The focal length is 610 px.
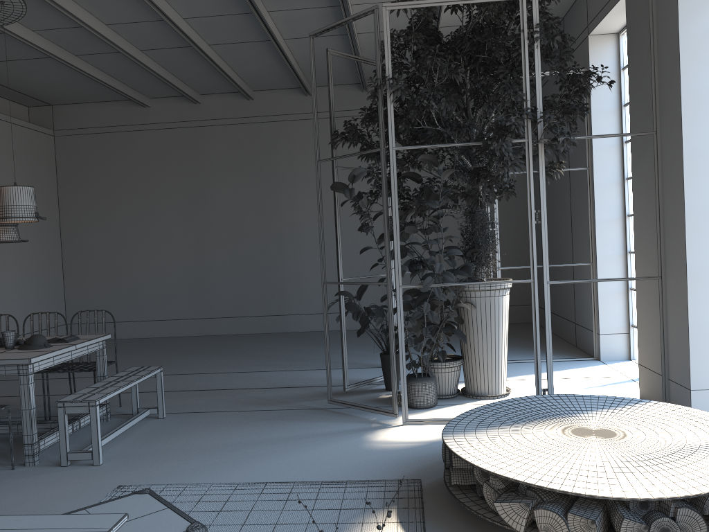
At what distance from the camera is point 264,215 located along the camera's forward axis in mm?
10978

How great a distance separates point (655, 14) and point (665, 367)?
2.75 m

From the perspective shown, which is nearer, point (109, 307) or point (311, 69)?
point (311, 69)

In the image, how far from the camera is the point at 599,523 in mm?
2666

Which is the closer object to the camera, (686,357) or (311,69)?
(686,357)

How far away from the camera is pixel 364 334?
10310mm

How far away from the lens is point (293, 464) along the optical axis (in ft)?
13.9

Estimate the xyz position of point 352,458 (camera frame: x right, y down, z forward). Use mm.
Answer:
(-12, 1346, 4302)

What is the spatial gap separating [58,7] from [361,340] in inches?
235

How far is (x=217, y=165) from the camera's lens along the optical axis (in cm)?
1101

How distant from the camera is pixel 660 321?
4.85 meters

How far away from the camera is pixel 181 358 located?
28.9 feet

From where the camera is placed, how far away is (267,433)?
4973 mm

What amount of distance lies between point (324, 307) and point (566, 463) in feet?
9.65

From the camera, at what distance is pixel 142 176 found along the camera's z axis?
11.1 m

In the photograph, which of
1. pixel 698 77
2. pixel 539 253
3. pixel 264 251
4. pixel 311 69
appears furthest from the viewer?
pixel 264 251

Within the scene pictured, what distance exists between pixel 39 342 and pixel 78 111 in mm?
7576

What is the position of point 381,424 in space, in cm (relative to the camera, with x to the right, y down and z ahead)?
(22, 131, 506)

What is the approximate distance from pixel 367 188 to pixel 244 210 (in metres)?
2.23

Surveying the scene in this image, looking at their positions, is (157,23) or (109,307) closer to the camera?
(157,23)

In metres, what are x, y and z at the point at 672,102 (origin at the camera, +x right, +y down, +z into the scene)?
(2.35, -1.21, 4.54)

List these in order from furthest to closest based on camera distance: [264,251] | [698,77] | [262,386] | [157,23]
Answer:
[264,251]
[157,23]
[262,386]
[698,77]

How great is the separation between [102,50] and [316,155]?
15.2 feet
